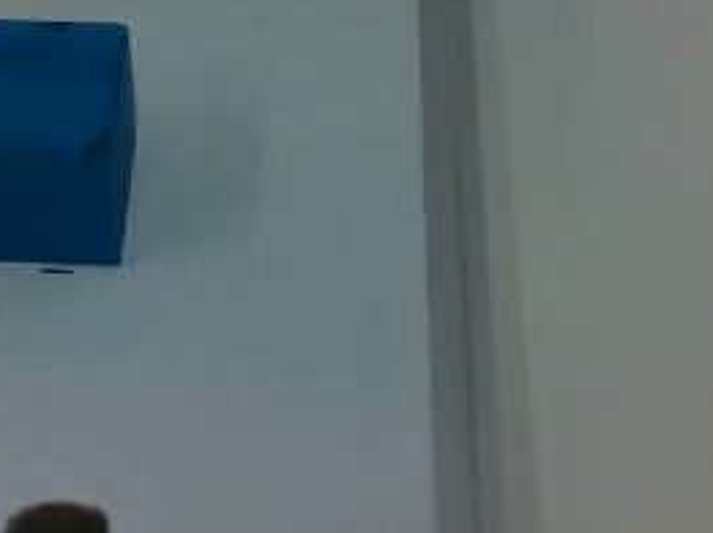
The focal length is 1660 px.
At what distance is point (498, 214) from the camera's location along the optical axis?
1.628 ft

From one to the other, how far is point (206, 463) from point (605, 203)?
146 millimetres

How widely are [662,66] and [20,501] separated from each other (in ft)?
0.800

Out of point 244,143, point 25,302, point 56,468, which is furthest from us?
point 244,143

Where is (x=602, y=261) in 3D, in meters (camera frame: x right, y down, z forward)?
(0.070, -0.002, 0.488)

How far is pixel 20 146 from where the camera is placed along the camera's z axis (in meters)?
0.430

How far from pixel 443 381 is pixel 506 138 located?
0.309ft

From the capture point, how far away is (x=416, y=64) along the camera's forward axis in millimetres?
524

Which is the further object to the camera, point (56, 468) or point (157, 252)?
point (157, 252)

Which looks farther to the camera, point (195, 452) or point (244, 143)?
point (244, 143)

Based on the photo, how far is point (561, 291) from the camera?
0.481m

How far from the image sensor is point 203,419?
1.457 feet

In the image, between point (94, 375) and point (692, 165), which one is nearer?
point (94, 375)

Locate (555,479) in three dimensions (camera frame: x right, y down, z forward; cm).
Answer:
(5.1, 5.5, 44.5)

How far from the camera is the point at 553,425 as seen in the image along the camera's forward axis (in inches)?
17.90

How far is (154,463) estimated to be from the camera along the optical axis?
0.436 m

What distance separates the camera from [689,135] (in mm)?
517

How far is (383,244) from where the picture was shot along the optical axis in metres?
0.482

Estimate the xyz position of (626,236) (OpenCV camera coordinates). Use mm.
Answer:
(78, -9, 494)

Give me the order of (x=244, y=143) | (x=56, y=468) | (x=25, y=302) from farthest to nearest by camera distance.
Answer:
(x=244, y=143) → (x=25, y=302) → (x=56, y=468)

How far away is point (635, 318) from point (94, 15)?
0.196 m

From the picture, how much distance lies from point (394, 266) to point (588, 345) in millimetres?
57
